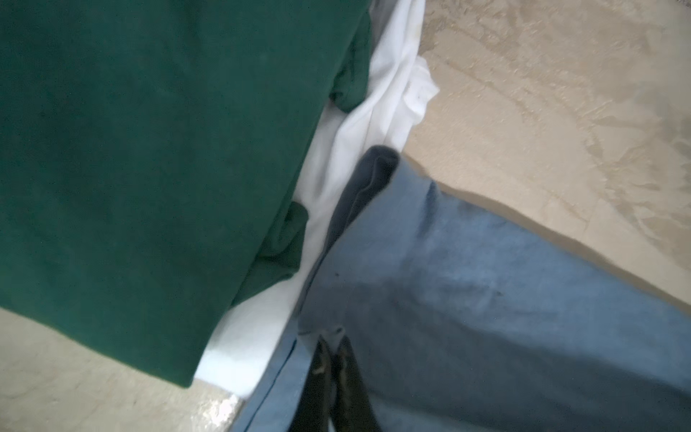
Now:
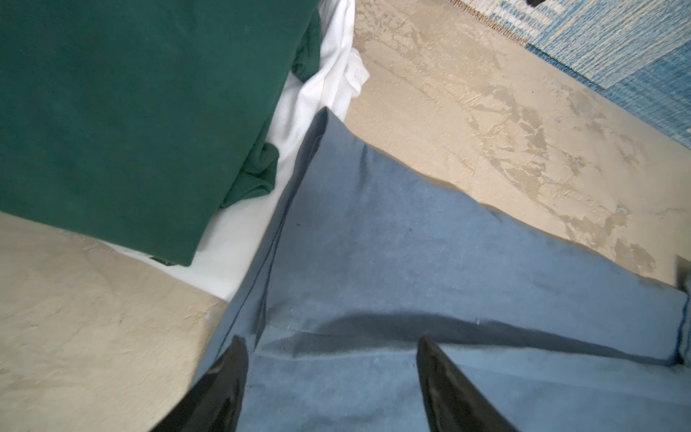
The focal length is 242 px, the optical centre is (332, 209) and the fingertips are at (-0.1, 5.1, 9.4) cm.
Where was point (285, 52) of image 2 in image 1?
[316, 88]
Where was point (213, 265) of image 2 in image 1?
[225, 365]
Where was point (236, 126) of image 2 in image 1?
[248, 207]
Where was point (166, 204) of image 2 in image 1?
[159, 317]
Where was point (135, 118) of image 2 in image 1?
[123, 202]
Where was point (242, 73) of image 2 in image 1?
[257, 125]
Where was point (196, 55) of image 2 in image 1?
[199, 102]
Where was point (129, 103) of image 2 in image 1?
[116, 182]
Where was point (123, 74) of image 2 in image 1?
[110, 140]
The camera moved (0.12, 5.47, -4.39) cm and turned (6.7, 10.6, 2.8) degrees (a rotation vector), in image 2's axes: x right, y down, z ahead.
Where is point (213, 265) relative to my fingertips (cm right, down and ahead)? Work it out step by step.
In image 1: (225, 365)
Lens distortion: small
Corrected for the turn = (225, 365) rotated by (-6.7, -10.6, -2.8) degrees = (162, 438)
Parallax in y = 438 − 265 = 173 px
Pixels from centre = 438 − 209 = 229 px
Depth = (focal length × move down − pixels from centre × move ahead) / parallax = (242 × 5.47 − 229 × (-4.39)) / 173 = (1323.74 − (-1005.31)) / 173 = 2329.05 / 173 = 13.5 cm
Right of the camera = (x − centre x) × depth / focal length = (213 − 332) × 13.5 / 242 = -6.6 cm
Down from the camera = (y − centre y) × depth / focal length = (265 − 209) × 13.5 / 242 = 3.1 cm
From the fingertips = (right, down, depth) − fingertips = (-6.6, 3.1, 13.5) − (-0.1, 5.1, 9.4) = (-6.5, -2.0, 4.1) cm
Between the fingers? no
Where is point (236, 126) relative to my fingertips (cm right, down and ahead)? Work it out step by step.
In image 1: (248, 207)
Lens distortion: small
Corrected for the turn = (248, 207) rotated by (-6.7, -10.6, -2.8) degrees = (194, 242)
Parallax in y = 242 − 126 = 116 px
Pixels from centre = 242 − 209 = 33 px
Depth = (focal length × move down − pixels from centre × move ahead) / parallax = (242 × 5.47 − 33 × (-4.39)) / 116 = (1323.74 − (-144.87)) / 116 = 1468.61 / 116 = 12.7 cm
Right of the camera ≈ -5.0 cm
Down from the camera ≈ -4.0 cm
From the fingertips = (right, down, depth) − fingertips = (-5.0, -4.0, 12.7) − (-0.1, 5.1, 9.4) = (-4.9, -9.1, 3.3) cm
Between the fingers? no
